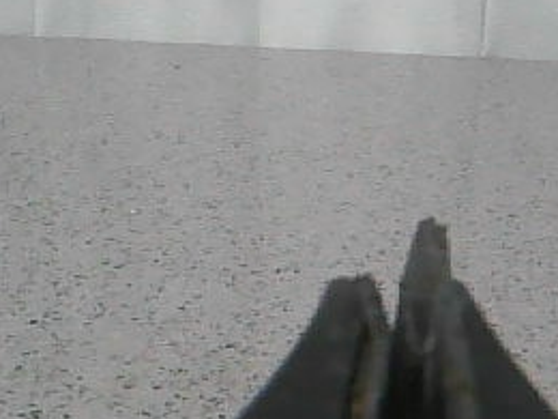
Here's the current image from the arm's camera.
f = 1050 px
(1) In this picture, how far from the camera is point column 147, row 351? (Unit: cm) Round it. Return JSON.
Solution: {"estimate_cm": 35}
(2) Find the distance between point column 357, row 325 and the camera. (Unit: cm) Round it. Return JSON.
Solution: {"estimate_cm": 11}
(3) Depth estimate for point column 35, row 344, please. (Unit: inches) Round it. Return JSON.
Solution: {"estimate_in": 14}
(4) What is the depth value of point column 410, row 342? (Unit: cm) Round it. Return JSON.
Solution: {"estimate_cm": 11}
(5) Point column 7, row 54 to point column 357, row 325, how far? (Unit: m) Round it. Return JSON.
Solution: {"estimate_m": 0.66}
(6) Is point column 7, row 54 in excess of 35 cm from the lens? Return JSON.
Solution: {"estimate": true}
